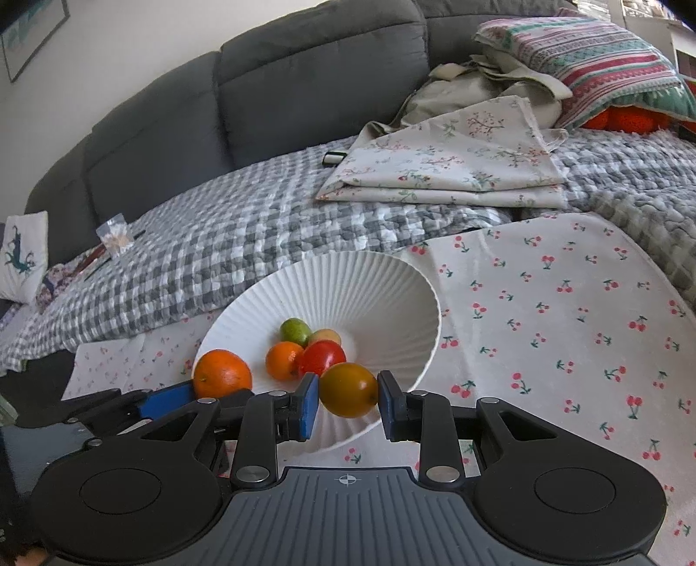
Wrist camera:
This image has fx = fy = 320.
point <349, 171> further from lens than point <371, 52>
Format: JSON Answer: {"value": false}
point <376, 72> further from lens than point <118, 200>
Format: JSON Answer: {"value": false}
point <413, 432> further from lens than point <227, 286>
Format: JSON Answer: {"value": false}
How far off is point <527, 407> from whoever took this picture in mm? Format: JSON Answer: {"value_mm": 190}
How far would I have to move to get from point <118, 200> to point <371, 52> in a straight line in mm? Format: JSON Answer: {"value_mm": 889}
